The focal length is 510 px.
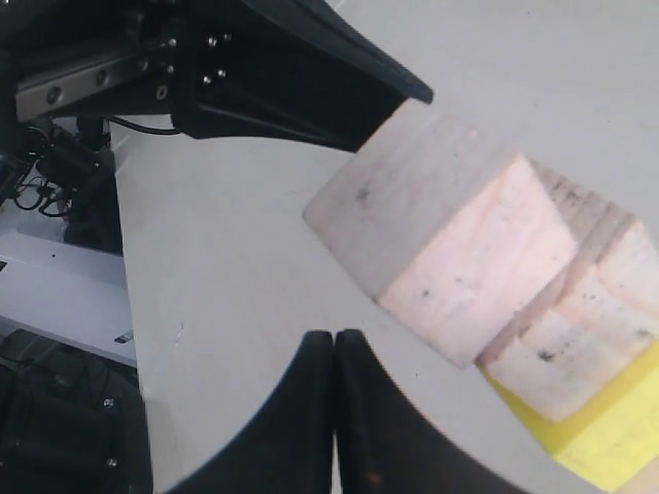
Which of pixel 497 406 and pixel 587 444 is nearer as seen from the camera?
pixel 587 444

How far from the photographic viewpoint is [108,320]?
137.5 centimetres

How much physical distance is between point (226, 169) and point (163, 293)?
19.4 cm

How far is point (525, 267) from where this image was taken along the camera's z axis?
4.42 inches

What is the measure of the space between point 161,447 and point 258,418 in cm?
47.5

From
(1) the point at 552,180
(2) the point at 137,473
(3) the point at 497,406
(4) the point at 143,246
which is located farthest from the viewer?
(4) the point at 143,246

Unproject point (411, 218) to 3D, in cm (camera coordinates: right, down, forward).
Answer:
(1.7, -0.2, 10.4)

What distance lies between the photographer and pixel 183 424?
48.9 centimetres

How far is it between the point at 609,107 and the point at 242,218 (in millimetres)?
404

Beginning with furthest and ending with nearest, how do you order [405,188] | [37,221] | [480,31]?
[37,221] > [480,31] > [405,188]

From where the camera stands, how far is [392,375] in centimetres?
36.5

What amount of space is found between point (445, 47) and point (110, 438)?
515mm

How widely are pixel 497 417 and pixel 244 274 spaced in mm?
322

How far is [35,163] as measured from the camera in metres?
1.059

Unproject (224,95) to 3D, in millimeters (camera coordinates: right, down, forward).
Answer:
(-40, -52, 198)

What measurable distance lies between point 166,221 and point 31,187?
529 mm

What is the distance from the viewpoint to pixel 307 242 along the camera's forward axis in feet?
1.684

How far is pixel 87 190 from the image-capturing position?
111.9 centimetres

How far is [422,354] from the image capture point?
35.8 cm

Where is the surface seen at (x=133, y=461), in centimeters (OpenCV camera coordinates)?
(-18.0, 21.7, 47.5)

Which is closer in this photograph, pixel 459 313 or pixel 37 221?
pixel 459 313

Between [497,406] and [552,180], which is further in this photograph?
[497,406]

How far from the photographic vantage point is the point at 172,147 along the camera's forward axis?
91.2 cm
